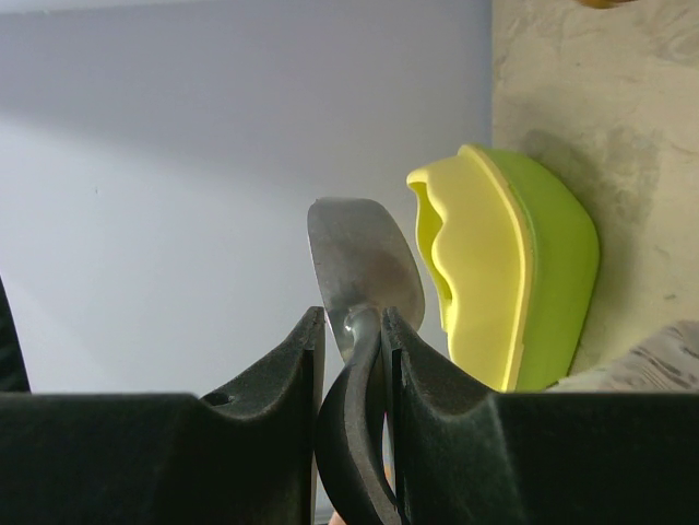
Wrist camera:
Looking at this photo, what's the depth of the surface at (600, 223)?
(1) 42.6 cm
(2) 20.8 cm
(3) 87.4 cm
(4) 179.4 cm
(1)
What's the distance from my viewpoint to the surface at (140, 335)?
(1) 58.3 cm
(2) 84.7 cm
(2)
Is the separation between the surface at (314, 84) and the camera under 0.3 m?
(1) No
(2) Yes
(1)
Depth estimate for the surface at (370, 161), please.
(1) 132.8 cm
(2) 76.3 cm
(2)
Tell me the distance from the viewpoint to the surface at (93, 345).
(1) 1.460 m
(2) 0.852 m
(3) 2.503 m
(2)
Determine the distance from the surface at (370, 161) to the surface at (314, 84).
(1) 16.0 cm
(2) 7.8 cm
(1)
